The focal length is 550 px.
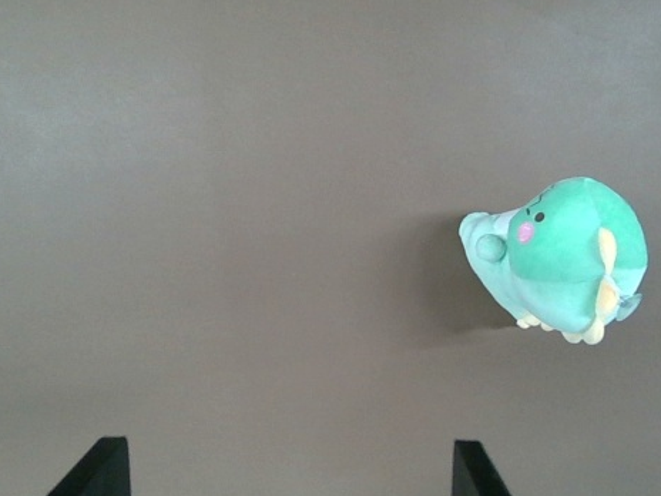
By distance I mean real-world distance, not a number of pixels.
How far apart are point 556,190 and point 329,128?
23.4 cm

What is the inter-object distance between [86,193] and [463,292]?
410 mm

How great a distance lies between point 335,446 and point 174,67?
1.442ft

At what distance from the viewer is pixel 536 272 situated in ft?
1.440

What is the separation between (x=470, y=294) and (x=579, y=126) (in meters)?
0.210

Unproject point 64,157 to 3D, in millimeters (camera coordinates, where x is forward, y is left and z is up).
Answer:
(560, 271, 92)

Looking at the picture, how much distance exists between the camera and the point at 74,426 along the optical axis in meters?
0.601

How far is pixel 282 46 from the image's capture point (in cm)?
55.4

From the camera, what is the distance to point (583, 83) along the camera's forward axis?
570 mm

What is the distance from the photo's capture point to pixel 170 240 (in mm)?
576

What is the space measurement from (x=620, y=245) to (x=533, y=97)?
222 mm

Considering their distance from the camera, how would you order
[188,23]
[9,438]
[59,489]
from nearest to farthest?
[59,489], [188,23], [9,438]

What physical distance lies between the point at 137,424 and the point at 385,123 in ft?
1.380

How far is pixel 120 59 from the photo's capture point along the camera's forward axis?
1.803ft

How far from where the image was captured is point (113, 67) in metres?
0.550

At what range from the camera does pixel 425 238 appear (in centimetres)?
58.7

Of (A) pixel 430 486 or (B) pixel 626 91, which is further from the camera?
(A) pixel 430 486

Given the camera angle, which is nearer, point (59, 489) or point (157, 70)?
point (59, 489)

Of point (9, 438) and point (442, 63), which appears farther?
point (9, 438)

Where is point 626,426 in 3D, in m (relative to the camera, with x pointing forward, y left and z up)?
(0.625, -0.340, -0.206)

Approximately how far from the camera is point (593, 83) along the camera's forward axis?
0.571 metres

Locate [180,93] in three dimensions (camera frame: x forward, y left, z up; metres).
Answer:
(0.556, 0.152, 0.156)

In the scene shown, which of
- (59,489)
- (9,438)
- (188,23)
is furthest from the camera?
(9,438)
